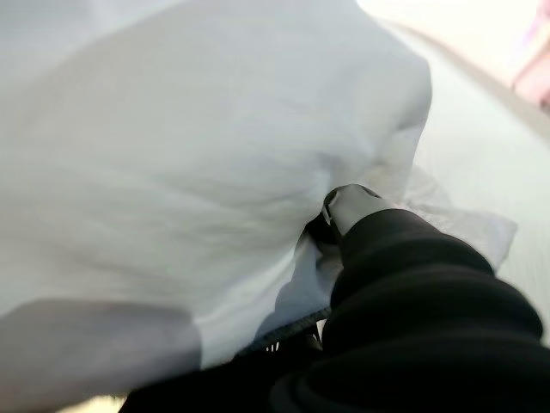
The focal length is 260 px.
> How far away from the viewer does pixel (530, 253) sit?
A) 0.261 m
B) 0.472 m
A) 0.261 m
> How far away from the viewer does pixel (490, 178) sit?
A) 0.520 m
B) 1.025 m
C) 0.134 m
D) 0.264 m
D) 0.264 m
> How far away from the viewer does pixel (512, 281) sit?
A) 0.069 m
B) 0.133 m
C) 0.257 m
C) 0.257 m
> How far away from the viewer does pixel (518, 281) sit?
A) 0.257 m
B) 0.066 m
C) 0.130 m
A) 0.257 m
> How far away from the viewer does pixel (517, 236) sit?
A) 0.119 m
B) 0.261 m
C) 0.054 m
B) 0.261 m
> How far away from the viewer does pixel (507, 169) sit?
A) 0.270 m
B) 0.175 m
A) 0.270 m
